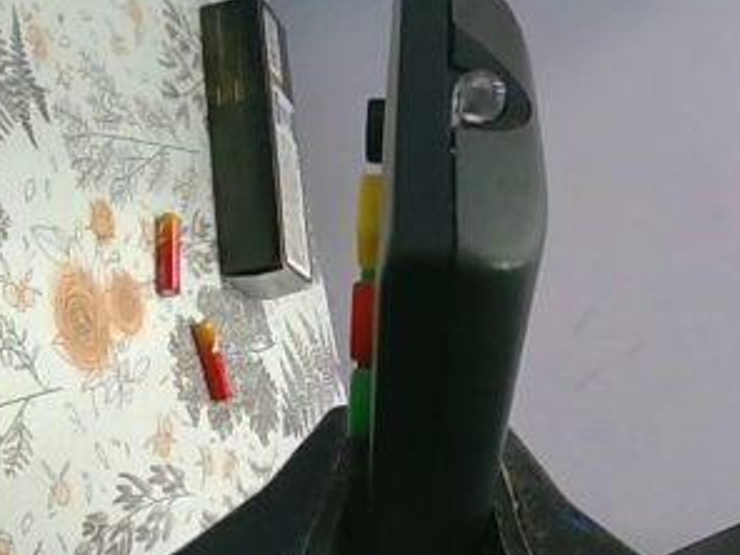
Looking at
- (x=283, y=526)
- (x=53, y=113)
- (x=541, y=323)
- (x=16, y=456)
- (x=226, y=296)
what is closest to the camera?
(x=283, y=526)

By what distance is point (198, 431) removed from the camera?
1.637 feet

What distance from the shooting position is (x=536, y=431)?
78.4cm

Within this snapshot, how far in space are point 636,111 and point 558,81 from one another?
0.066m

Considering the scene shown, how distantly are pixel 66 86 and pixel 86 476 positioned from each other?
17.4cm

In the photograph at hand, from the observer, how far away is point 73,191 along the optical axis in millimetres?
434

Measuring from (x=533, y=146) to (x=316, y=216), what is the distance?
0.744 meters

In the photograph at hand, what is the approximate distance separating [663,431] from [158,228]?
0.448 meters

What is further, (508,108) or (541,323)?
(541,323)

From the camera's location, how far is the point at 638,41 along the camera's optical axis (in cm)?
76.8

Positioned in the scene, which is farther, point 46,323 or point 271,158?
point 271,158

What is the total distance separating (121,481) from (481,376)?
1.191 ft

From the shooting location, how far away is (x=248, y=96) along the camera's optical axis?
60.9 centimetres

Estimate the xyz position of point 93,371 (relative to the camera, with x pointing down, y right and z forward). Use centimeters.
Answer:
(3.9, -11.5, 41.6)

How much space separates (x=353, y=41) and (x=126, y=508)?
506 millimetres

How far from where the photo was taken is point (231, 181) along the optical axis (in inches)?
23.32

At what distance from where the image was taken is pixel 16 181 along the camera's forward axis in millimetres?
391

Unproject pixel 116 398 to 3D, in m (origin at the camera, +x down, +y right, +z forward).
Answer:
(0.052, -0.108, 0.427)

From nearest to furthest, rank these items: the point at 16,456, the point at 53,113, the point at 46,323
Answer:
the point at 16,456 → the point at 46,323 → the point at 53,113

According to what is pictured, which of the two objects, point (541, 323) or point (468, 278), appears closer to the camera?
point (468, 278)

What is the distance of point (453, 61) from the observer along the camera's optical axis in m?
0.089

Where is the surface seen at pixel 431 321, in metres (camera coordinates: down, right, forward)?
(0.003, 0.005, 0.076)

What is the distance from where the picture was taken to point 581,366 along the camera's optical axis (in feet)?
2.546
